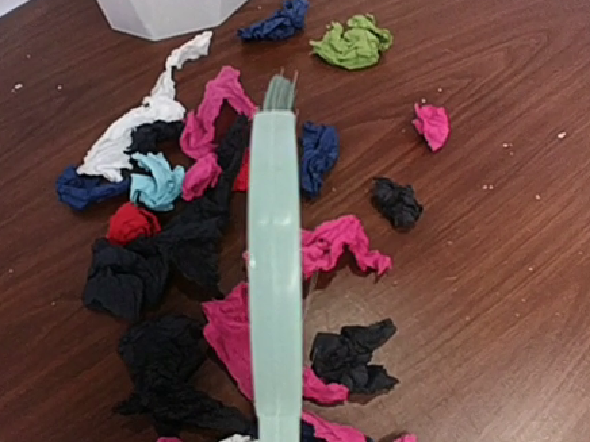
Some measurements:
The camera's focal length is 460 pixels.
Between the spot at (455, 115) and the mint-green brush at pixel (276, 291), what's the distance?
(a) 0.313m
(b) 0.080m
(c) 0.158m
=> a
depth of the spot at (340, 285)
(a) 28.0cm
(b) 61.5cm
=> a
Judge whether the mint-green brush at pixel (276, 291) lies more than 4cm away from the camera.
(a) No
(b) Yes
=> b
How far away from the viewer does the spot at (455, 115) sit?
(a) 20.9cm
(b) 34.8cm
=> b
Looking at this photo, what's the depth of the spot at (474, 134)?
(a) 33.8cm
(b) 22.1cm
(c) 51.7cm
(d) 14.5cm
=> a
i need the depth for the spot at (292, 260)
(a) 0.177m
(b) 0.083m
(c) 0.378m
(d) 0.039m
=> b
